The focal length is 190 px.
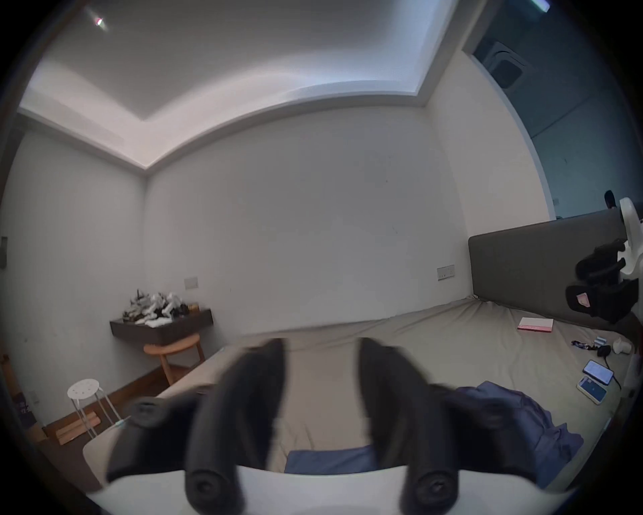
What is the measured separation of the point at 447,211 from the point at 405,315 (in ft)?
2.996

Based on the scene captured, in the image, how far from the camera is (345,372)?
746 mm

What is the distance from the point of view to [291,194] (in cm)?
141.5

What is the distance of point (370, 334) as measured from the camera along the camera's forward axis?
3.607ft

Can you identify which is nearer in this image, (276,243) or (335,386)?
(335,386)

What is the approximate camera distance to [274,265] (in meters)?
1.419

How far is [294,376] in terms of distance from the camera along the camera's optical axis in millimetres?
762

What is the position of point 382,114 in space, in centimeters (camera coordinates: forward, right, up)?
(136.6, 56.2, 131.9)

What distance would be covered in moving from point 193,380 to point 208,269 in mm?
985

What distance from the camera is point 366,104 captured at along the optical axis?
4.455 feet

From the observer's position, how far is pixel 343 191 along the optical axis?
1.389 meters

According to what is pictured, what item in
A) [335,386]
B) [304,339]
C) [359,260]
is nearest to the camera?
[335,386]

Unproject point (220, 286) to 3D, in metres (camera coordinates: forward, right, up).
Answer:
(1.453, -0.857, -0.236)

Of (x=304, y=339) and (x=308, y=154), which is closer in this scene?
(x=304, y=339)

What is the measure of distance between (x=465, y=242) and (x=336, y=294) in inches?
45.90

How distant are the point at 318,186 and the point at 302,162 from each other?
259 millimetres

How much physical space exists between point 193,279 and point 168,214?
2.485 ft

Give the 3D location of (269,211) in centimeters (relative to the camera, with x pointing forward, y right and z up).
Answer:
(142.6, -40.7, 36.6)

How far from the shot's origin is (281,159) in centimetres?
142.3

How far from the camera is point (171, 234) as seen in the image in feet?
4.930

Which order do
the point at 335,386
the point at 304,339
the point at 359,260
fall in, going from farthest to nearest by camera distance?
the point at 359,260 > the point at 304,339 > the point at 335,386

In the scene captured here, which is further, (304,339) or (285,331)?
(285,331)

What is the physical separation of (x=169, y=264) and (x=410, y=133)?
2.599m
